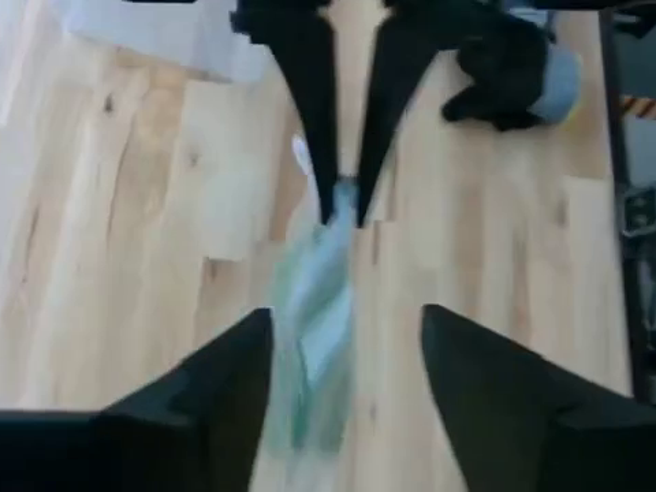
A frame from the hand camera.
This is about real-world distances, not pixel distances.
Straight-line distance, the spot at <536, 105> to the spot at <207, 398>?
It's about 48.2cm.
Of the spot at <637, 275> and the spot at <398, 439>, which one is farther from the camera?
The spot at <637, 275> is further away.
The spot at <536, 105> is less than 110cm from camera, true? Answer yes or no.
yes
Are the camera and the spot at <390, 347> less than 20cm apart? Answer yes or no.
no
the spot at <524, 156> further than 20cm from cam
Answer yes or no.
yes
Estimate the true distance between the spot at <390, 347> and the spot at <524, 156>.
approx 25.1cm
Please verify whether the lens is less than 3.4cm from the spot at <513, 414>. Answer yes or no.
no
depth of the spot at <207, 398>
Somewhere near 6.1cm.
